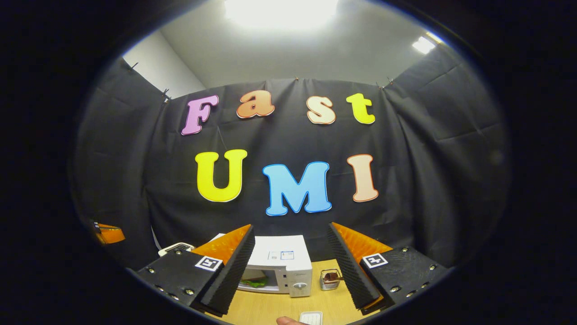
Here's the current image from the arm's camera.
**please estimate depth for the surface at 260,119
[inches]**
approximately 30.7 inches

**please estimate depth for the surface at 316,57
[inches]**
approximately 55.7 inches

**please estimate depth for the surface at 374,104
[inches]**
approximately 33.7 inches

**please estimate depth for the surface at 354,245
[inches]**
approximately 3.7 inches

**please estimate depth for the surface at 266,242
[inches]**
approximately 21.1 inches

